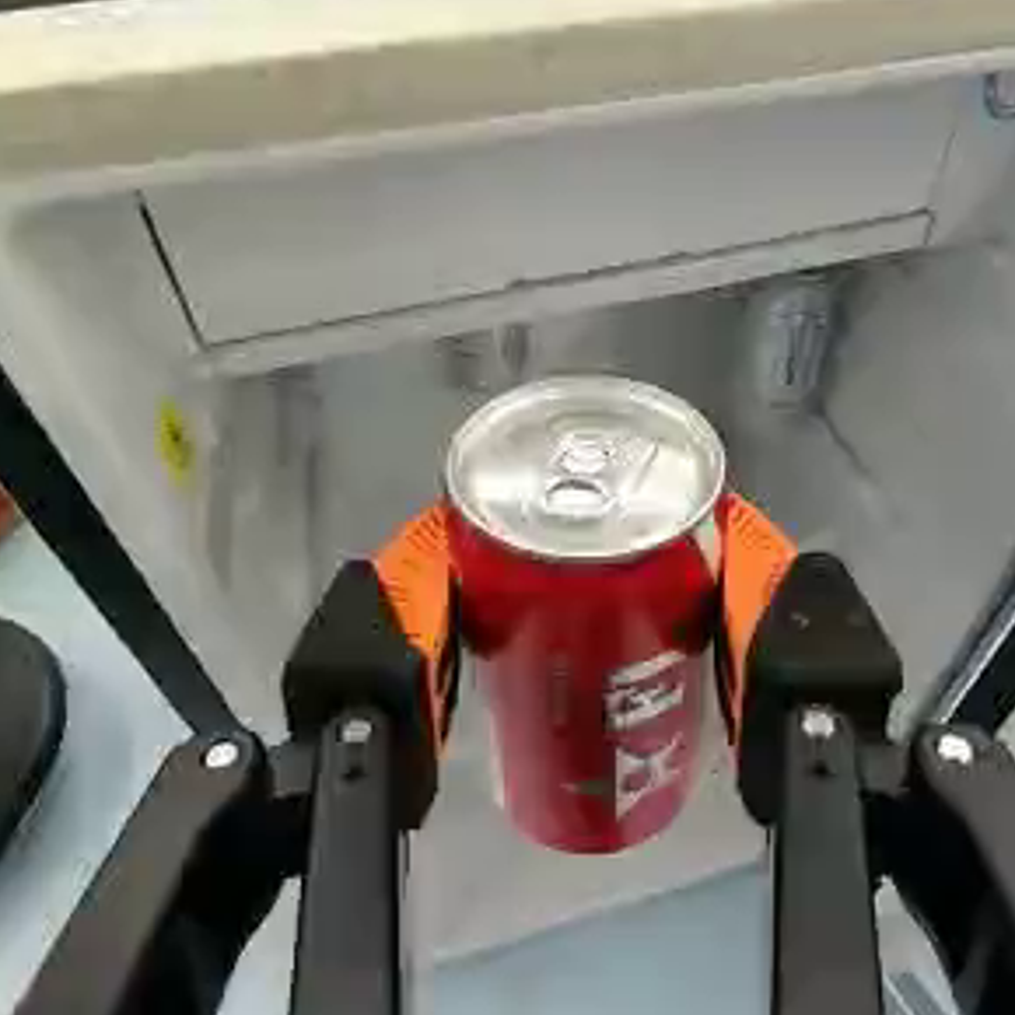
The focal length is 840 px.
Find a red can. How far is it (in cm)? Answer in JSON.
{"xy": [582, 477], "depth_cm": 16.2}
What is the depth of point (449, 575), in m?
0.17
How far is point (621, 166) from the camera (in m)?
0.32
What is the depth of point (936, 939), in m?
0.12
